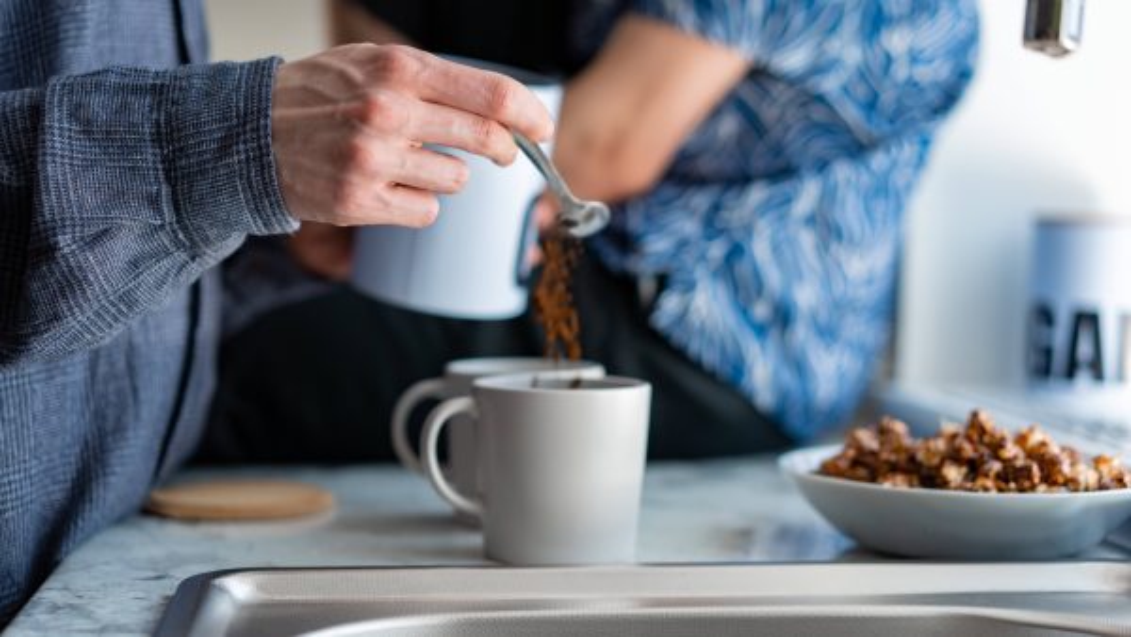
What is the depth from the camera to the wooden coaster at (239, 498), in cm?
137.7
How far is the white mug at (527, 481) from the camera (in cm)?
122.0
